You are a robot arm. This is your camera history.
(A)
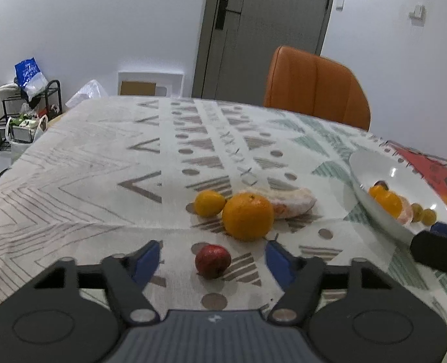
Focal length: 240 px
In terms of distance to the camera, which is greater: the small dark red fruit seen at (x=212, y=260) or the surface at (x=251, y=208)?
surface at (x=251, y=208)
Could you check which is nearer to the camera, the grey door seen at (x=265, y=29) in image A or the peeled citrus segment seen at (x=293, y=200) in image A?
peeled citrus segment
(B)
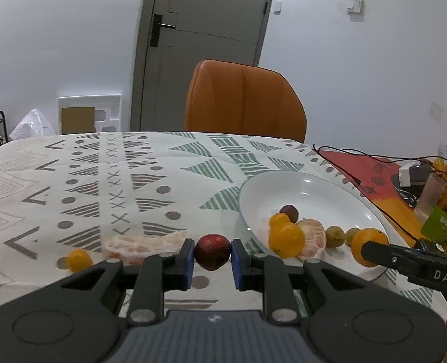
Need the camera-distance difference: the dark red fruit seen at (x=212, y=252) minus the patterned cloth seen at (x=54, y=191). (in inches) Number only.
-5.0
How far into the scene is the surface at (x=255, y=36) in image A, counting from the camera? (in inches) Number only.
56.4
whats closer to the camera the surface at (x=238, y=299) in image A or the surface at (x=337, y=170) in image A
surface at (x=238, y=299) in image A
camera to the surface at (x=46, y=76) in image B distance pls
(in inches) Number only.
46.0
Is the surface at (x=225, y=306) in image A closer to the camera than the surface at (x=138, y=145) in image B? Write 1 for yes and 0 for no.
1
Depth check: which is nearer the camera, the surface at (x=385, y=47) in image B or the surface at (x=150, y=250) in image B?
surface at (x=150, y=250) in image B
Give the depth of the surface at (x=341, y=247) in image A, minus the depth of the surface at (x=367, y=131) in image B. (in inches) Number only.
-27.2
